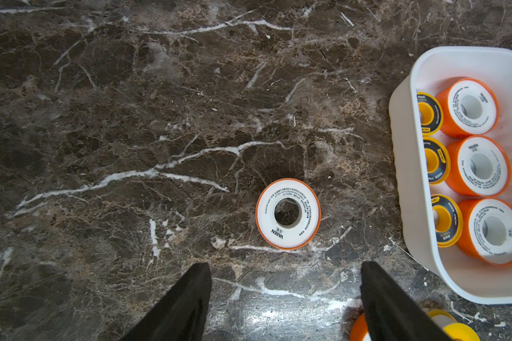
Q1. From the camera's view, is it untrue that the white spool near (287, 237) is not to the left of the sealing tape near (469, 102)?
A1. Yes.

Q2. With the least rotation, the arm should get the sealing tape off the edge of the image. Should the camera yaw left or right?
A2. Left.

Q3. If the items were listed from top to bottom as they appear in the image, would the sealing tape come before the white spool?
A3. Yes.

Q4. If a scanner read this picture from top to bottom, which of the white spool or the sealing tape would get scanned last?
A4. The white spool.

